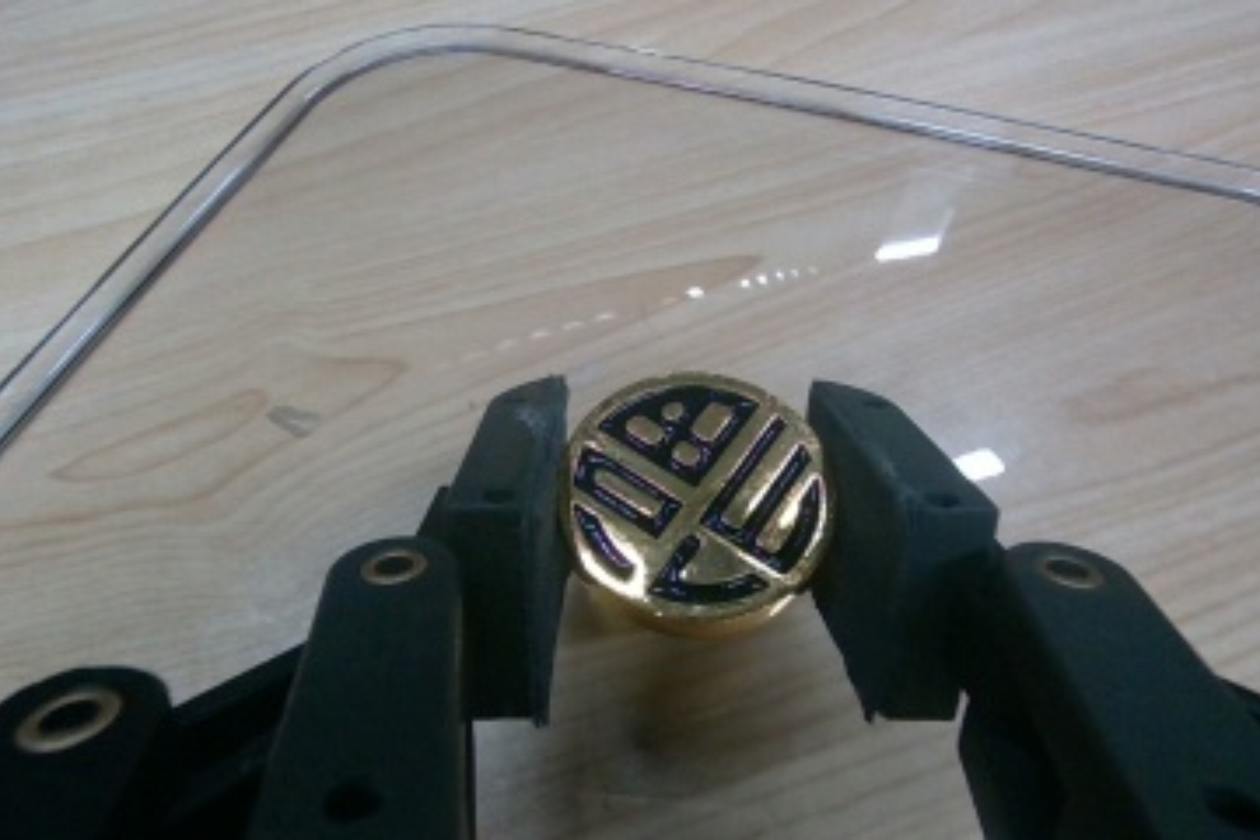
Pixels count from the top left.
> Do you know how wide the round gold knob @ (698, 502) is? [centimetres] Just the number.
2.6
